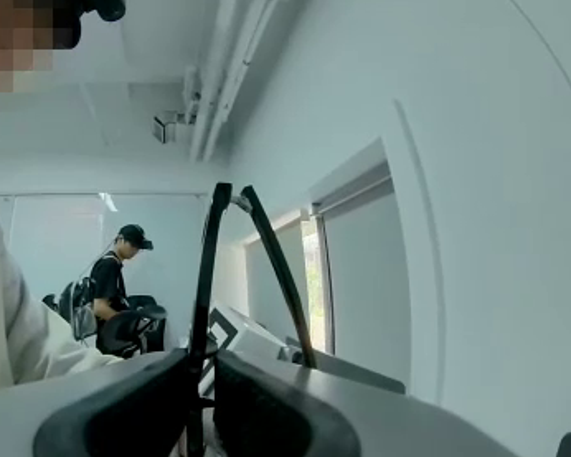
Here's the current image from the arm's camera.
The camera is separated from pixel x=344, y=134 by 104.8 cm.
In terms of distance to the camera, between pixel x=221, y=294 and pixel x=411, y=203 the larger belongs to pixel x=221, y=294.
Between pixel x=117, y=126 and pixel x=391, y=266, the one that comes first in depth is pixel x=391, y=266.
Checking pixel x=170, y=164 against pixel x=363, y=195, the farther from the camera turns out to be pixel x=170, y=164.
